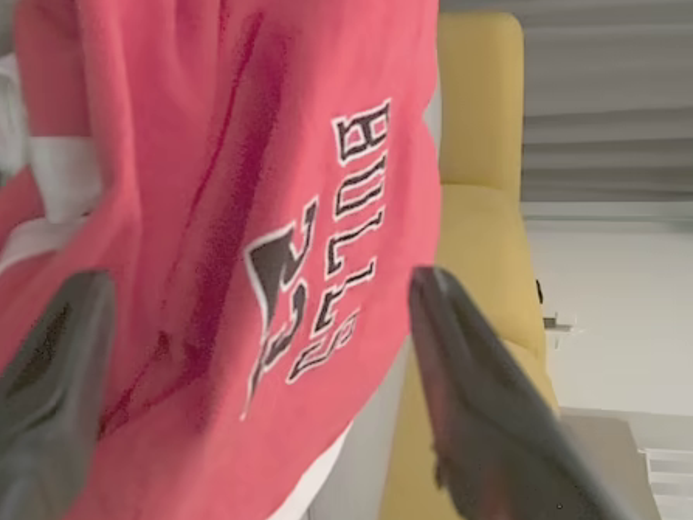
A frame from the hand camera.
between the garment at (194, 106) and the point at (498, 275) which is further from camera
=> The point at (498, 275)
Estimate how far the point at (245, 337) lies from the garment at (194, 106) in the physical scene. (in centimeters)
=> ~3.9 cm
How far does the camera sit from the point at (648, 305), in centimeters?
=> ~266.9 cm
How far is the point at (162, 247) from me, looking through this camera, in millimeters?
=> ~122 mm
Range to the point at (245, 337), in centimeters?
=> ~12.5 cm
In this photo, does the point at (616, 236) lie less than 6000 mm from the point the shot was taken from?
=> Yes
